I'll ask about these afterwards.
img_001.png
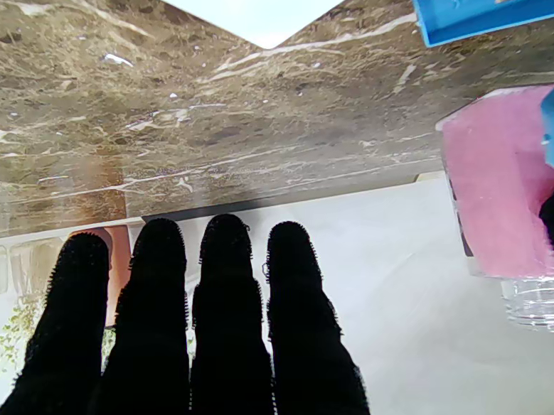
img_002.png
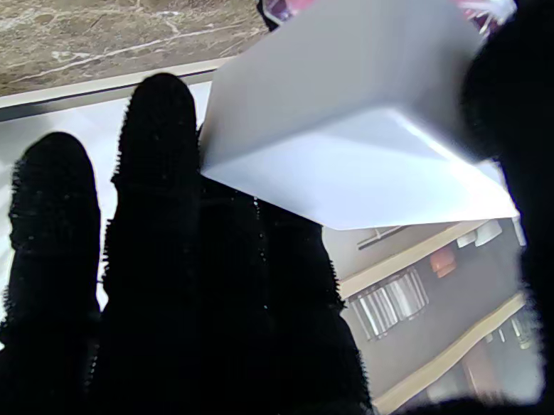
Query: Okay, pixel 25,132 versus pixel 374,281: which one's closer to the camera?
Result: pixel 25,132
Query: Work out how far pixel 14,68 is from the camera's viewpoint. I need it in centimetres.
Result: 39.7cm
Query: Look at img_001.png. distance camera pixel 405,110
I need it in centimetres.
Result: 33.4cm
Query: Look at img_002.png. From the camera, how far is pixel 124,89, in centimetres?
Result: 58.2cm
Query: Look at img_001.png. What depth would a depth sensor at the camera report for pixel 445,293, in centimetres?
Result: 70.6cm
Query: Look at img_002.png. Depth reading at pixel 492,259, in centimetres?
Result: 92.8cm
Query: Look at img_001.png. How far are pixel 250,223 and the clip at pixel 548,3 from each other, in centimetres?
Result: 54.0cm
